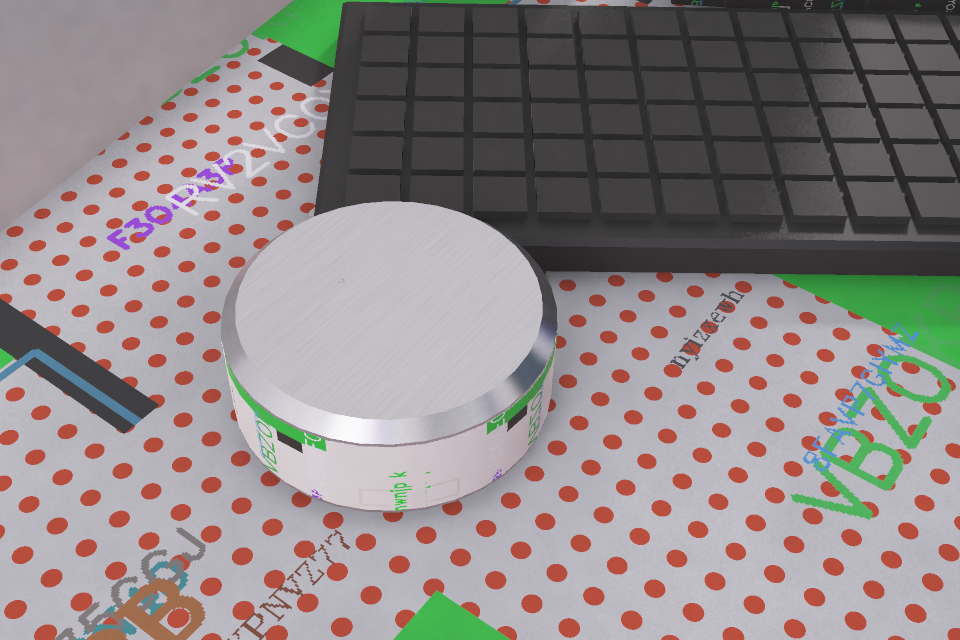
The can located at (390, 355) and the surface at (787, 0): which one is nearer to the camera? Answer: the can located at (390, 355)
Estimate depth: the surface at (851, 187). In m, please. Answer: 0.367 m
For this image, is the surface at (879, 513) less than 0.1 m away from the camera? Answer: no
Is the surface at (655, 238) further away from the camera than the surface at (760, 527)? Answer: yes
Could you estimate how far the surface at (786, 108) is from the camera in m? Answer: 0.394 m
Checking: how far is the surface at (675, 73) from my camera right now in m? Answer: 0.407 m
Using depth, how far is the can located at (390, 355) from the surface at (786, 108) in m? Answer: 0.178 m
